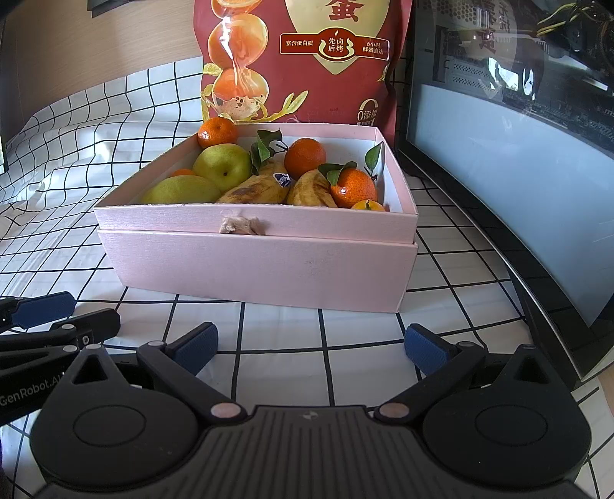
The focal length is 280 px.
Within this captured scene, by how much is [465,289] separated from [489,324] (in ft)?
0.11

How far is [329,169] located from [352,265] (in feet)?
0.40

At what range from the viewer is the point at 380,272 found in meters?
0.15

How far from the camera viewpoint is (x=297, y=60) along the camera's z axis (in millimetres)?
256

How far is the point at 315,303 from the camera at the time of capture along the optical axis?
169mm

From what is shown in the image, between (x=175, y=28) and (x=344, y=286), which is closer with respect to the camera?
(x=344, y=286)

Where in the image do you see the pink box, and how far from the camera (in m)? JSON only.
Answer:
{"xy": [261, 265], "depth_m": 0.154}

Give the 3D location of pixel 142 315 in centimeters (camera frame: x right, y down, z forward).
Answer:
(-11.0, 3.9, 16.3)

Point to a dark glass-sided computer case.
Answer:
[518,173]

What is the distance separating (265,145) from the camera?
25.5cm

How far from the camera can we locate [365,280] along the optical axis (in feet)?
0.50

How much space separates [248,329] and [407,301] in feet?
0.33

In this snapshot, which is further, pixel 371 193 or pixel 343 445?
pixel 371 193

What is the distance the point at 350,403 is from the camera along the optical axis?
122 mm

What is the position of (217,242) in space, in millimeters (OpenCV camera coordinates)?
(-49, -7, 148)

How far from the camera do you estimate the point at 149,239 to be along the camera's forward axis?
15.2 cm

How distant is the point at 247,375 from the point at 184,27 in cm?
46.7

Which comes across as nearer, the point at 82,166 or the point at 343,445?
the point at 343,445

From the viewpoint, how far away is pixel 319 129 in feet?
0.94

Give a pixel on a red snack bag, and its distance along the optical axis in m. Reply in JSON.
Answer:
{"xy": [303, 58], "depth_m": 0.254}
